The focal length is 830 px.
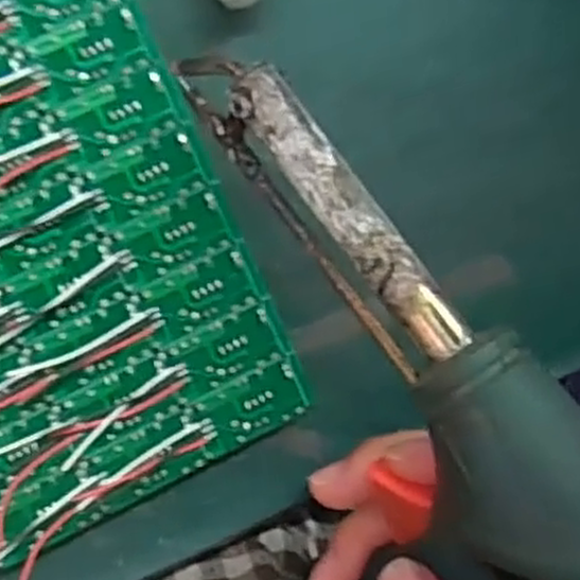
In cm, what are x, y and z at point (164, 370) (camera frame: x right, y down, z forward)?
(-3.8, 2.4, 24.6)

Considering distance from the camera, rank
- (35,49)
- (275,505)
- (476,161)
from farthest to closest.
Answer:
(476,161), (275,505), (35,49)

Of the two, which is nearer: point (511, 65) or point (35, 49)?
point (35, 49)

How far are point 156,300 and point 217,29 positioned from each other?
89 mm

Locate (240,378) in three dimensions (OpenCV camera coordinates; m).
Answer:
(-0.016, 0.027, 0.254)

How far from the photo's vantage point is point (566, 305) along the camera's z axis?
30.8 centimetres

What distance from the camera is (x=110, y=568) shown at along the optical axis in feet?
0.83

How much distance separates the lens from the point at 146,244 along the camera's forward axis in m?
0.24

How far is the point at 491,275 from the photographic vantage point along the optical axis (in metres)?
0.30

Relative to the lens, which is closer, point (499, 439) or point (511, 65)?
point (499, 439)

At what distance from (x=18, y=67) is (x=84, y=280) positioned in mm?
63

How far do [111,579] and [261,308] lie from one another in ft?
0.33

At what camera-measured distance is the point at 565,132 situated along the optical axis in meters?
0.32

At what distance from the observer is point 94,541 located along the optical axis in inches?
9.98

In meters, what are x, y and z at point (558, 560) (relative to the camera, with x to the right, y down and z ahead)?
(0.055, 0.057, 0.180)

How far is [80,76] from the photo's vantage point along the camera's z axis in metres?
0.24

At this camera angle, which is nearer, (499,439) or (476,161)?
(499,439)

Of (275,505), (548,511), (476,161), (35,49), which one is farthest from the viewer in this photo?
(476,161)

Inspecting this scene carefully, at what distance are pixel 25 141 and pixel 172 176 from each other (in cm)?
4.3

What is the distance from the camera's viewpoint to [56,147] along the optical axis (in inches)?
9.22

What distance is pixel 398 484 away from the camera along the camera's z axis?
0.762 ft

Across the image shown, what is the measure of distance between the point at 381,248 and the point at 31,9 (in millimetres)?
121

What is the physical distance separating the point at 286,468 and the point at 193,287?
0.233 feet
